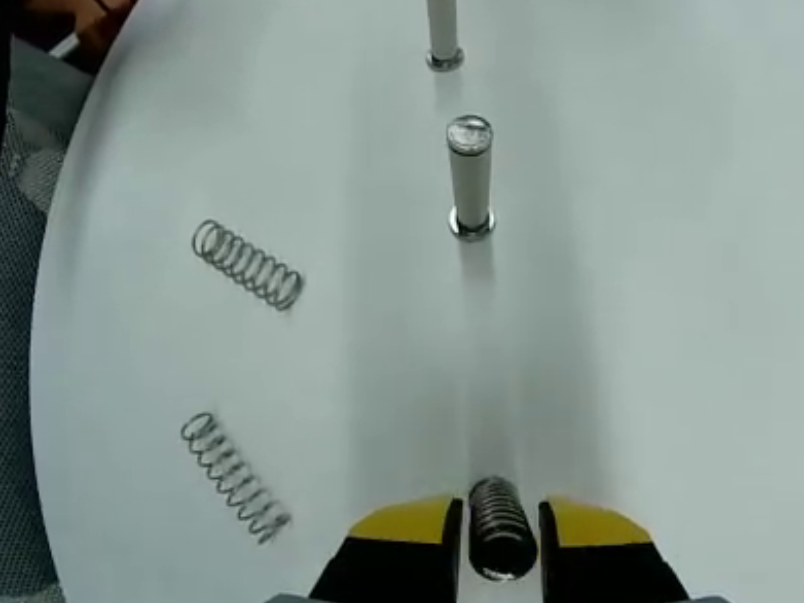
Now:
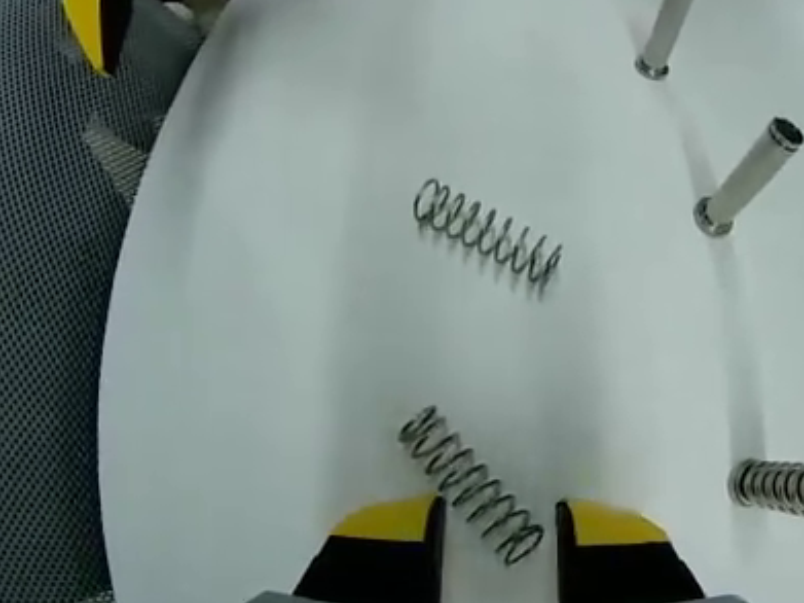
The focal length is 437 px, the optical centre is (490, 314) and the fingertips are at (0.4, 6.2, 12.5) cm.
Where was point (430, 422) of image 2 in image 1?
[209, 426]
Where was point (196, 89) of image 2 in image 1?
[83, 136]
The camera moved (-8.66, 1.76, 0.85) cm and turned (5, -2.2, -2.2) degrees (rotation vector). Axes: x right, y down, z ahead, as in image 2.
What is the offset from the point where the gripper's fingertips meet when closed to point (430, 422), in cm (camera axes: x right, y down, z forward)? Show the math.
Match in image 1: (209, 426)
Lens distortion: too large to triangulate
Depth ≈ 13.2 cm
Right of the camera ≈ -1.9 cm
Down from the camera ≈ 3.4 cm
Offset = (right, down, depth) − fingertips = (-1.9, 3.4, 13.2) − (0.4, 6.2, 12.5) = (-2.3, -2.8, 0.7) cm
Would the fingertips close on that exact spot? no
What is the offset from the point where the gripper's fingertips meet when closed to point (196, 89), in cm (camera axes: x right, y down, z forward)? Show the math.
Match in image 1: (83, 136)
Lens distortion: too large to triangulate
Depth ≈ 18.0 cm
Right of the camera ≈ -16.6 cm
Down from the camera ≈ -12.7 cm
Offset = (right, down, depth) − fingertips = (-16.6, -12.7, 18.0) − (0.4, 6.2, 12.5) = (-17.0, -18.9, 5.5) cm
Would the fingertips close on that exact spot? no
